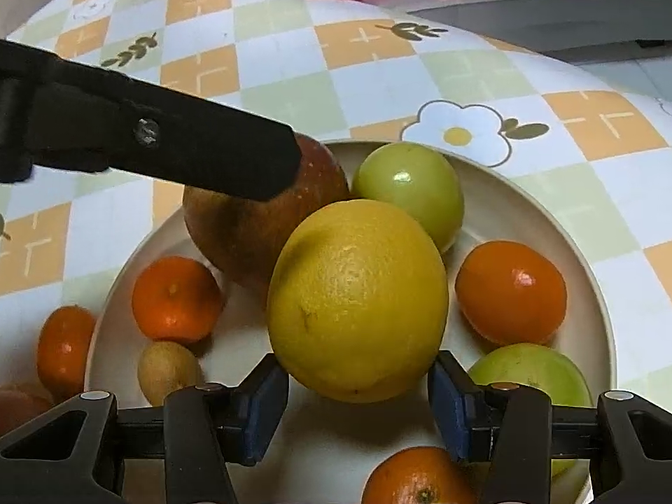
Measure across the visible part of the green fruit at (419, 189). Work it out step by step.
Physical size ≈ 4.3 cm
Endpoints: (369, 154), (463, 219)
Size in the image = sqrt((463 - 369)^2 + (219 - 154)^2) = 114 px
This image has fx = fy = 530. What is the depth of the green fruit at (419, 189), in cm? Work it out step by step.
Distance = focal length * physical size / size in the image = 530 * 4.3 / 114 = 20.0 cm
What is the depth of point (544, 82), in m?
0.284
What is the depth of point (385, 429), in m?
0.181
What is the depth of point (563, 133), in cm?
25.7
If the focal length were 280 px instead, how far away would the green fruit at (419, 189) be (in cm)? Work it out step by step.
Distance = focal length * physical size / size in the image = 280 * 4.3 / 114 = 10.6 cm
